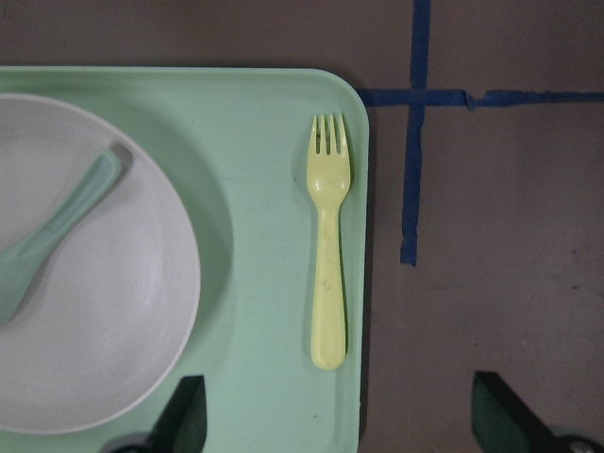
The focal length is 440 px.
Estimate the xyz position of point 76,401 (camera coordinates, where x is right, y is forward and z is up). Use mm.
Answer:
(-148, 285, -114)

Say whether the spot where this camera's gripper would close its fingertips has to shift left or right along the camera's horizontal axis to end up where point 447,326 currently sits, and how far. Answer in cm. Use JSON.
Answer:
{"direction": "right", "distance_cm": 8.2}

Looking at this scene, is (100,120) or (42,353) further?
(42,353)

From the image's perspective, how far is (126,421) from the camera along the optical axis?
0.951 ft

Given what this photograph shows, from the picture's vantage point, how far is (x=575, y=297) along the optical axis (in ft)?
0.93

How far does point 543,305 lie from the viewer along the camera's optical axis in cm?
28.5

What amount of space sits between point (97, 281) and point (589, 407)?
0.34 meters

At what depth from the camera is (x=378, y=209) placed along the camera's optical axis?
274 millimetres

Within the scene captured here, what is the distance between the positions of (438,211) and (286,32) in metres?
0.14

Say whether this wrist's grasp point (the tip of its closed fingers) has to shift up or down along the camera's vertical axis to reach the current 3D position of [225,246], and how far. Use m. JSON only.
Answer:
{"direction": "up", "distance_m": 0.045}

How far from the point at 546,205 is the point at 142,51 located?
0.867 ft

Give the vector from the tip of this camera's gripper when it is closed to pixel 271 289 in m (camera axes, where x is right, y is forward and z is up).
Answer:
(-0.033, 0.119, 0.018)

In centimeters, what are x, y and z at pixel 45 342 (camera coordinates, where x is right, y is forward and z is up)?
(-16.5, 27.9, -7.4)

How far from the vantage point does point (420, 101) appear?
0.27 m

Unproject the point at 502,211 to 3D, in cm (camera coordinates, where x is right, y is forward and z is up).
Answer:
(12.5, 27.6, 0.9)

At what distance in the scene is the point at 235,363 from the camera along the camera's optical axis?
0.938 ft

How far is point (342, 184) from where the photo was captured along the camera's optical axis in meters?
0.26

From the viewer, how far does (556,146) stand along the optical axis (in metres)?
0.27

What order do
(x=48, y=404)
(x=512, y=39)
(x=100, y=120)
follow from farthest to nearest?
(x=48, y=404)
(x=512, y=39)
(x=100, y=120)

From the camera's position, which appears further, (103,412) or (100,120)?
(103,412)

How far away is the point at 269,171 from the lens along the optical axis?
0.883ft

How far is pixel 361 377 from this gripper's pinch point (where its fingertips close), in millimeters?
139

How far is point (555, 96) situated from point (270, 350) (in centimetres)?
23.8

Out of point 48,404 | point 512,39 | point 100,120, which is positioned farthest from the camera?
point 48,404

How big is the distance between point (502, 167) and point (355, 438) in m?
0.20

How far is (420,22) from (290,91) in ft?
0.28
